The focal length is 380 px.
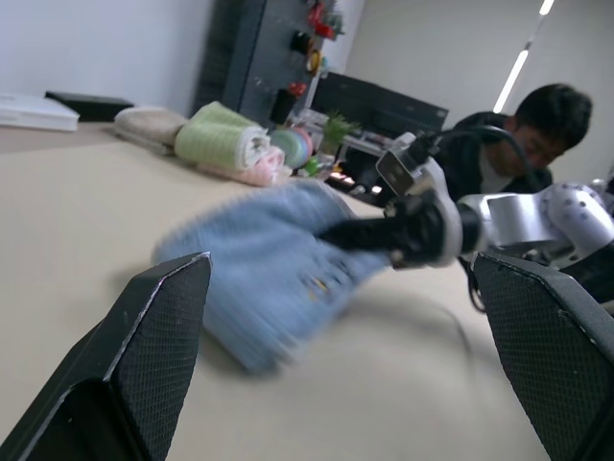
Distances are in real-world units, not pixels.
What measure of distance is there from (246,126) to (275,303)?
484 mm

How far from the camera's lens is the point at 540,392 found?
0.07 meters

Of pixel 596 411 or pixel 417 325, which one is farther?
pixel 417 325

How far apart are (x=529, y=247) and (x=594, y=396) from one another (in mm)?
305

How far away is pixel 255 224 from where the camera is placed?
286 mm

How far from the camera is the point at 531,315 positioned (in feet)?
0.25

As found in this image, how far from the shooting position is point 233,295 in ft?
0.77

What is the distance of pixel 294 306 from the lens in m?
0.25

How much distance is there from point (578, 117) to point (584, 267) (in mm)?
773

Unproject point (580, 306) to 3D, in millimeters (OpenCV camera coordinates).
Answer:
(49, 13, 67)

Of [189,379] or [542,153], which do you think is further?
[542,153]

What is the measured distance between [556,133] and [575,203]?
2.411 ft

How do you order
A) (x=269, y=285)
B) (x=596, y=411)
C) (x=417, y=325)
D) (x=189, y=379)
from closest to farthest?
(x=596, y=411), (x=189, y=379), (x=269, y=285), (x=417, y=325)

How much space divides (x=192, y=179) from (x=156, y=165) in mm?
59

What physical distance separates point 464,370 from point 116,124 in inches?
25.07

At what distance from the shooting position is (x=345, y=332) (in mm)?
298

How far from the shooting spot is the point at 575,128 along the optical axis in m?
0.90

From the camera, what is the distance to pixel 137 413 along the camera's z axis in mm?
62

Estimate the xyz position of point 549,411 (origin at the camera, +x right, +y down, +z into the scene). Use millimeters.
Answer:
(45, 34, 70)

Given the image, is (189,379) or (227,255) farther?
(227,255)

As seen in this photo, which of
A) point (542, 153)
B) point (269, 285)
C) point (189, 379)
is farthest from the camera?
point (542, 153)

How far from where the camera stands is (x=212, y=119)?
0.64 m

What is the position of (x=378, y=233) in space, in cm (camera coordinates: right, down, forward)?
(5.8, 0.1, 30.9)
